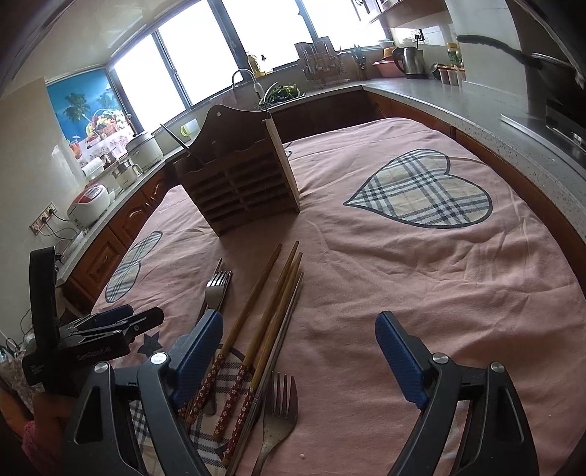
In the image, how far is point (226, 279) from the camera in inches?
10.16

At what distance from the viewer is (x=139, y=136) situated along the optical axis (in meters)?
1.284

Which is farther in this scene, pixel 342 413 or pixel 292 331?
pixel 292 331

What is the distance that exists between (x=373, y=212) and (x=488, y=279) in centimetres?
15.9

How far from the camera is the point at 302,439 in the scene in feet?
0.392

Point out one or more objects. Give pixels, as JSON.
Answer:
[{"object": "kettle", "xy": [410, 62]}]

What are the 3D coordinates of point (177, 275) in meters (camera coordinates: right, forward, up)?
(-0.184, 0.308, -0.038)

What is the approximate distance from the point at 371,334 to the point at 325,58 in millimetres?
1738

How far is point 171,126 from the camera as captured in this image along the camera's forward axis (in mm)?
1666

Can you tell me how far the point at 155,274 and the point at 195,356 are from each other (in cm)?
32.3

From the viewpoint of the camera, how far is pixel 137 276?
0.347 meters

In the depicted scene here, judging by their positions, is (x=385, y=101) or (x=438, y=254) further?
(x=385, y=101)

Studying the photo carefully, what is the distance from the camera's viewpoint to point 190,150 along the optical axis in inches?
11.91

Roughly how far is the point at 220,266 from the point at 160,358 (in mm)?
229

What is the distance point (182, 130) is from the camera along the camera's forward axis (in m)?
1.464

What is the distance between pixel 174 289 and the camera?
0.288 meters

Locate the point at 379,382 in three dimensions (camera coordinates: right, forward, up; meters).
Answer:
(0.058, 0.131, -0.092)
